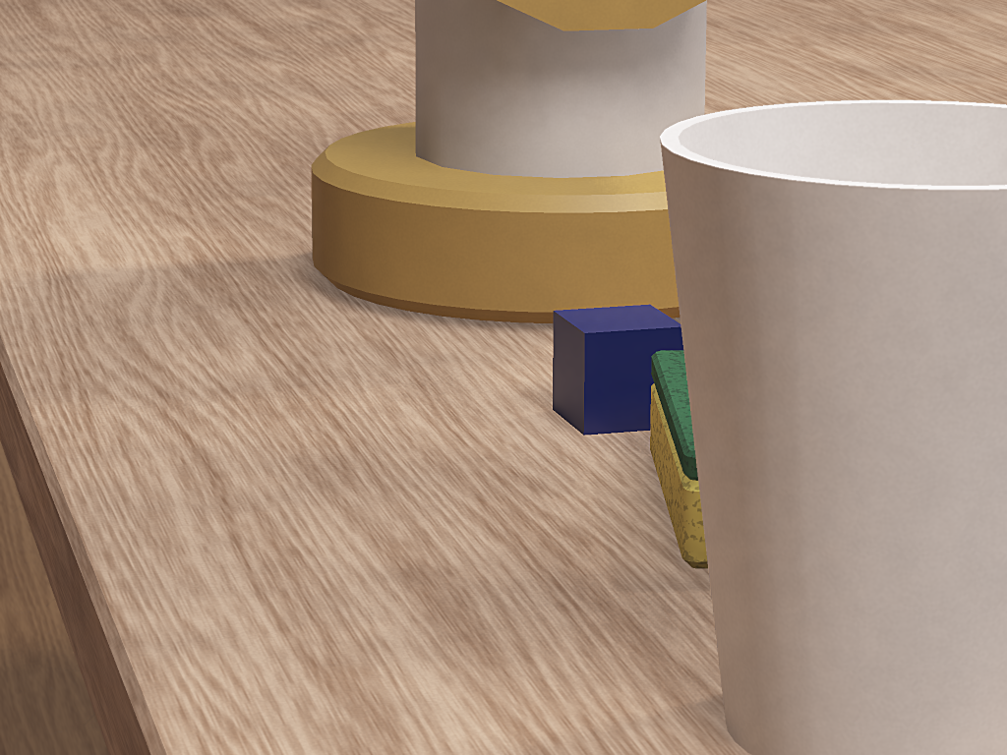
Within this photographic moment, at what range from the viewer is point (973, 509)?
0.480 m

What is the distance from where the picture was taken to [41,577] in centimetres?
266.2

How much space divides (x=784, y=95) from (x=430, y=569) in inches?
24.91

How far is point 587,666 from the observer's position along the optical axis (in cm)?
55.7

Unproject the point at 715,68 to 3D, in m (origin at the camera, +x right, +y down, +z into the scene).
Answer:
(0.090, -0.131, 1.286)

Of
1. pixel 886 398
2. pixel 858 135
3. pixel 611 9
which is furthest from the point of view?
pixel 611 9

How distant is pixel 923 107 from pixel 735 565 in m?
0.095

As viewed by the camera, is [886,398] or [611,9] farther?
[611,9]

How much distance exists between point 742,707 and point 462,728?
0.049 metres

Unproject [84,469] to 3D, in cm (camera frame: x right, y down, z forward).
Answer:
(-9.4, 2.1, 68.3)

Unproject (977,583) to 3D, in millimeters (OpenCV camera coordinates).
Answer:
(76, 33, 485)

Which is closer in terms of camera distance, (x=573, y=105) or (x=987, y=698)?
(x=987, y=698)

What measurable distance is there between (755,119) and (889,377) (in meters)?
0.077

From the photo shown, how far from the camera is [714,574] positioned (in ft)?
1.685

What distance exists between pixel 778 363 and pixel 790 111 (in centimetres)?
7.2

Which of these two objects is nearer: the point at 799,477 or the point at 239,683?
the point at 799,477

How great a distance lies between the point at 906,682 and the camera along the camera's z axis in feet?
1.610

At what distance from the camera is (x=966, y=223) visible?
1.516 ft

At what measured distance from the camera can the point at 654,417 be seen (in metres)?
0.680

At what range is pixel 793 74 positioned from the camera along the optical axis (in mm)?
1271

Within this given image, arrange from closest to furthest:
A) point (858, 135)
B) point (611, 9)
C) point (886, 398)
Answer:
point (886, 398)
point (858, 135)
point (611, 9)

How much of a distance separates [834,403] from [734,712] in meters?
0.067

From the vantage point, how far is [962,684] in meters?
0.491
